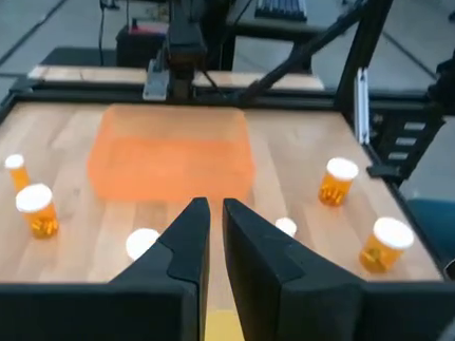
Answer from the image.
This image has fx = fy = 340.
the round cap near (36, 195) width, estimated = 5 cm
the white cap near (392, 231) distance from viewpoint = 42 cm
